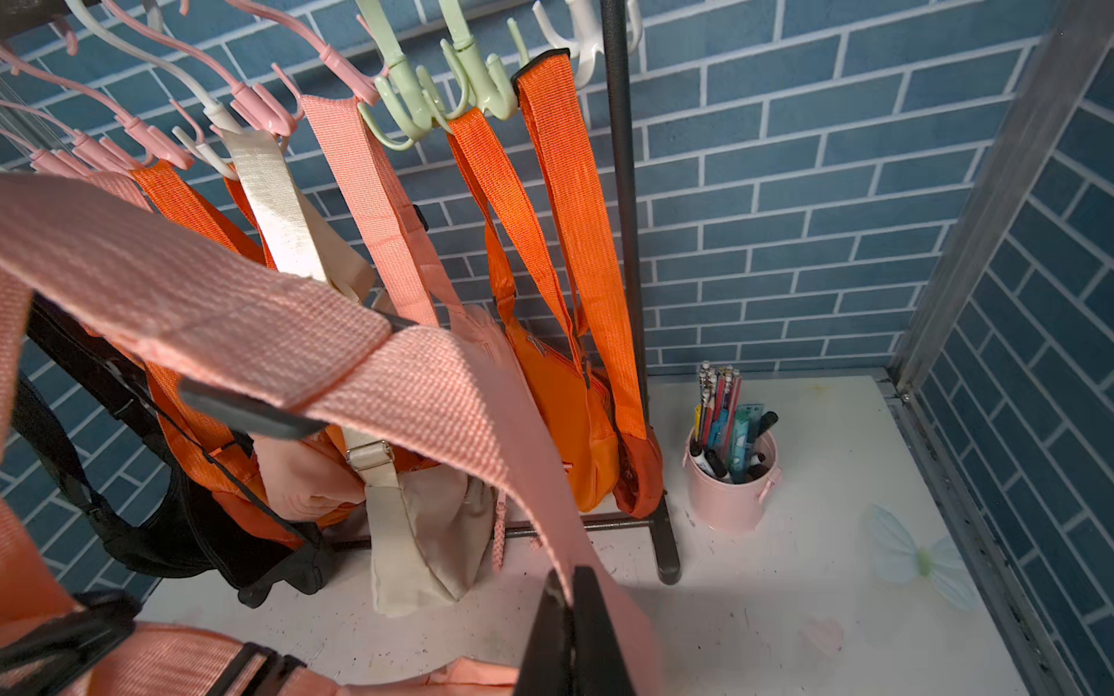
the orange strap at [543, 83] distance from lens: 25.9 centimeters.
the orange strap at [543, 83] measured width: 3.9 centimeters.
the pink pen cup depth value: 44.4 centimeters.
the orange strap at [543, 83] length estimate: 30.5 centimeters.
